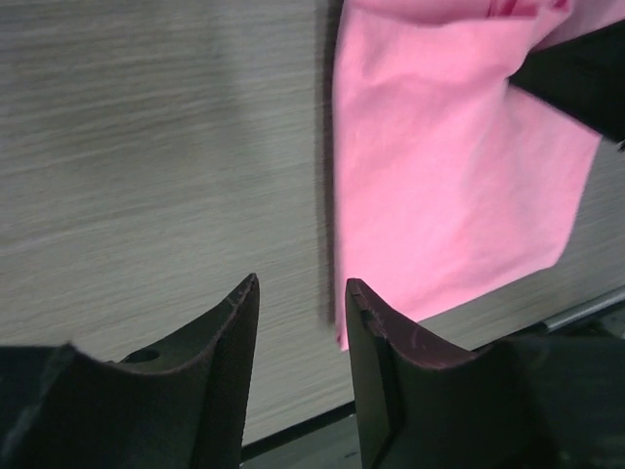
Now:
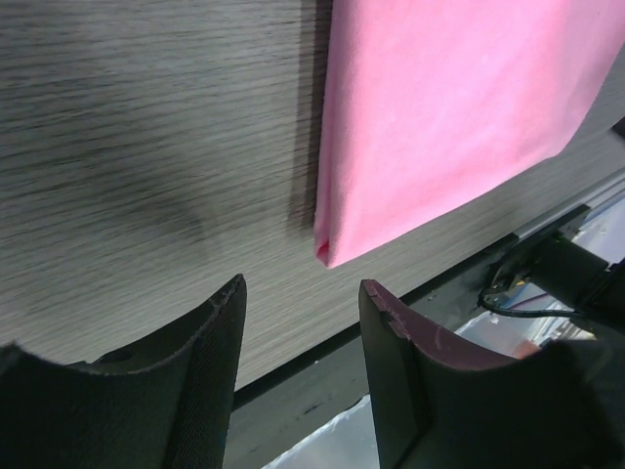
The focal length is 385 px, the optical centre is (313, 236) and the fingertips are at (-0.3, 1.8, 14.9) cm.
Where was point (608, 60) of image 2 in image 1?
[573, 197]
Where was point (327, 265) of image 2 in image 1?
[341, 346]
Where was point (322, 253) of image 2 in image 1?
[340, 339]
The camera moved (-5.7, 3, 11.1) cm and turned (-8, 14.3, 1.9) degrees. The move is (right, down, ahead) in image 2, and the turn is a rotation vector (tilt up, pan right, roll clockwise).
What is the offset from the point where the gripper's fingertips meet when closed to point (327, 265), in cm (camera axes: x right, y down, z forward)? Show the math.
Same point in image 1: (341, 346)
Lens distortion: small
Without the rotation = (341, 346) rotated by (8, -14.3, -1.9) degrees = (247, 291)
Disparity in x = 247 - 327 = -80 px
Pixels from centre = 247 - 313 = -66 px
Depth = (focal length · move right - pixels from centre · move ahead) / disparity = (385 · (-5.7) - (-66) · 11.1) / (-80) = (-2194.5 - (-732.6)) / (-80) = -1461.9 / (-80) = 18.3 cm
Right of the camera = (x - centre x) · depth / focal length = (327 - 313) · 18.3 / 385 = 0.7 cm
Down from the camera = (y - centre y) · depth / focal length = (265 - 236) · 18.3 / 385 = 1.4 cm
Offset = (right, down, depth) - fingertips = (0.7, 1.4, 18.3) - (-0.3, 1.8, 14.9) = (1.0, -0.4, 3.4) cm
Would the fingertips close on that exact spot? no
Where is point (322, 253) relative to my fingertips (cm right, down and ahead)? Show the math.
Same point in image 1: (340, 339)
Lens distortion: small
Without the rotation = (340, 339) rotated by (8, -14.3, -1.9) degrees = (246, 284)
Disparity in x = 246 - 322 = -76 px
Pixels from centre = 246 - 313 = -67 px
Depth = (focal length · move right - pixels from centre · move ahead) / disparity = (385 · (-5.7) - (-67) · 11.1) / (-76) = (-2194.5 - (-743.7)) / (-76) = -1450.8 / (-76) = 19.1 cm
Right of the camera = (x - centre x) · depth / focal length = (322 - 313) · 19.1 / 385 = 0.4 cm
Down from the camera = (y - centre y) · depth / focal length = (253 - 236) · 19.1 / 385 = 0.8 cm
Offset = (right, down, depth) - fingertips = (0.4, 0.8, 19.1) - (-0.3, 1.8, 14.9) = (0.7, -1.0, 4.2) cm
Would the fingertips close on that exact spot? no
